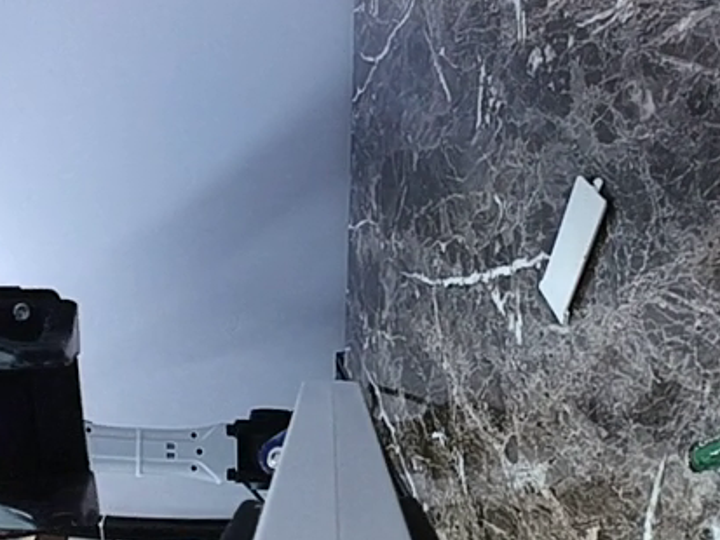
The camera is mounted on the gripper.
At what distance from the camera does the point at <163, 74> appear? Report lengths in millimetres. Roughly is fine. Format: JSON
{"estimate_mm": 729}
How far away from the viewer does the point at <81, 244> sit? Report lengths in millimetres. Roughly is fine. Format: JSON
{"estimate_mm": 753}
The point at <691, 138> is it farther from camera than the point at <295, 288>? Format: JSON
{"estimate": false}
